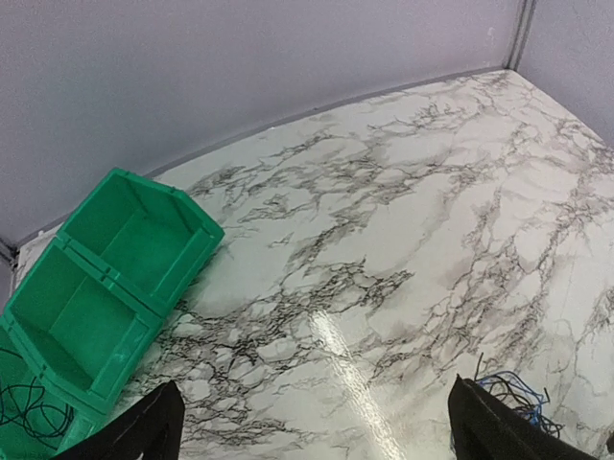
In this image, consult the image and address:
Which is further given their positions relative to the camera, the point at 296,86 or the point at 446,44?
the point at 446,44

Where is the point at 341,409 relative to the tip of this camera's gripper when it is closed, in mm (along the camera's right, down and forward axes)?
(25, 106, 176)

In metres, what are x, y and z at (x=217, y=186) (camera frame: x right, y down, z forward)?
(-0.134, -0.071, 0.439)

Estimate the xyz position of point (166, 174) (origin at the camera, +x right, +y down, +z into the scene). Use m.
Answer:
(-0.228, -0.096, 0.464)

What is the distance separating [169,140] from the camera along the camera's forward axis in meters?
0.469

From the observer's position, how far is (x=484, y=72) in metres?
0.596

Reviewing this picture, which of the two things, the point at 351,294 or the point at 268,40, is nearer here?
the point at 351,294

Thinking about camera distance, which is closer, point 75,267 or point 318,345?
point 318,345

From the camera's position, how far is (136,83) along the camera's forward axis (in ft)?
1.231

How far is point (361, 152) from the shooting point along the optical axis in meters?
0.455

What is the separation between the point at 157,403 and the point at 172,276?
10.10 inches

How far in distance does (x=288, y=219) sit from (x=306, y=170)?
0.087 metres

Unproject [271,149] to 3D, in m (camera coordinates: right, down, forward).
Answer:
(-0.063, -0.132, 0.474)

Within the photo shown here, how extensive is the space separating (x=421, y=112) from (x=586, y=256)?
0.349 metres

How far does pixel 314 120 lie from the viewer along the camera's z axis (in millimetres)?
509

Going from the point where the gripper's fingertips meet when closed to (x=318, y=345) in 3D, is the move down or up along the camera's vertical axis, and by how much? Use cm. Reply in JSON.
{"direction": "down", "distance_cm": 5.4}

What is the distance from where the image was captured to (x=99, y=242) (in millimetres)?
373

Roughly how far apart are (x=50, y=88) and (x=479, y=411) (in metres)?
0.532

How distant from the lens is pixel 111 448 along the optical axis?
0.054m

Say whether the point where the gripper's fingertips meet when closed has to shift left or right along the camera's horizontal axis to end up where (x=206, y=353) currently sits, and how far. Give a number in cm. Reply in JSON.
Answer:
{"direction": "left", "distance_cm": 11.1}

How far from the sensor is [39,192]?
0.405m

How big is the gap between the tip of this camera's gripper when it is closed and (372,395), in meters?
0.211

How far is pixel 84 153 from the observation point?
1.339 ft

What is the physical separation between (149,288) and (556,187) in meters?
0.588

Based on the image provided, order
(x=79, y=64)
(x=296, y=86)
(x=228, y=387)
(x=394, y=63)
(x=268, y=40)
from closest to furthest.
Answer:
(x=228, y=387) → (x=79, y=64) → (x=268, y=40) → (x=296, y=86) → (x=394, y=63)

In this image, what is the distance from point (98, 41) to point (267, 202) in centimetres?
32.2

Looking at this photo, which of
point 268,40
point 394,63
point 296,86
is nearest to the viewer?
point 268,40
